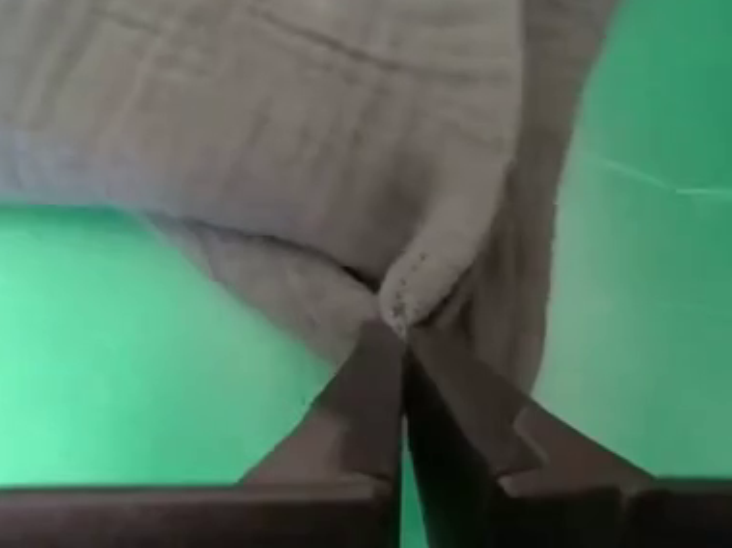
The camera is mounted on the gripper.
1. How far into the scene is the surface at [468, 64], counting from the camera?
About 4.8 in.
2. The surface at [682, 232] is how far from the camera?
I'd say 5.1 in.
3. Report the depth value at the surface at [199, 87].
That's 4.8 in.
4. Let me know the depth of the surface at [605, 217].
It's 5.1 in away.
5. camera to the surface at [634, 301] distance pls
Its depth is about 5.1 in.
